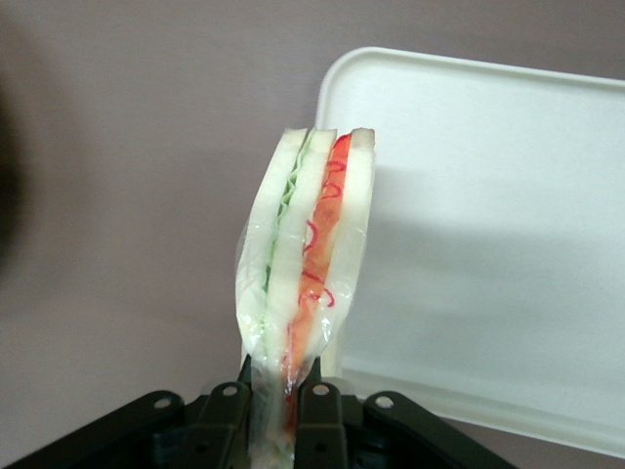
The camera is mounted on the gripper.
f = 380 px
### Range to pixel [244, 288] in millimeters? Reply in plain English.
Maybe 145 millimeters.

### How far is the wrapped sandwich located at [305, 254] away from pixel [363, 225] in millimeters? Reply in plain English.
They're about 26 millimeters apart.

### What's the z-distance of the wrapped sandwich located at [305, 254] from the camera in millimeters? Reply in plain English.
Maybe 148 millimeters.

